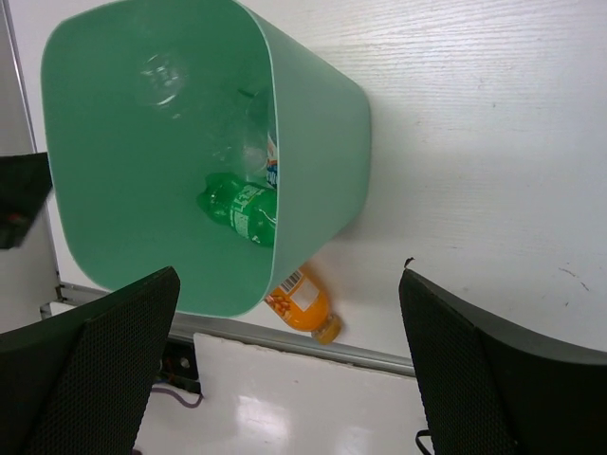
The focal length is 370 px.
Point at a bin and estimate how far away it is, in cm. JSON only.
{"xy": [146, 78], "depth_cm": 33.8}
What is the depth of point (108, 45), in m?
0.284
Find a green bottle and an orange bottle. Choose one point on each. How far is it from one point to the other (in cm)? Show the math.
Green bottle: at (243, 206), depth ≈ 40.6 cm
Orange bottle: at (300, 300), depth ≈ 46.5 cm
Difference in the image plane ≈ 13.0 cm
Depth difference = 46.5 − 40.6 = 5.9 cm
Total distance = √(difference in the image plane² + depth difference²) = √(13.0² + 5.9²) = 14.3 cm
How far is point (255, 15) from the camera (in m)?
0.199
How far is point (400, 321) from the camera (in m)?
0.480
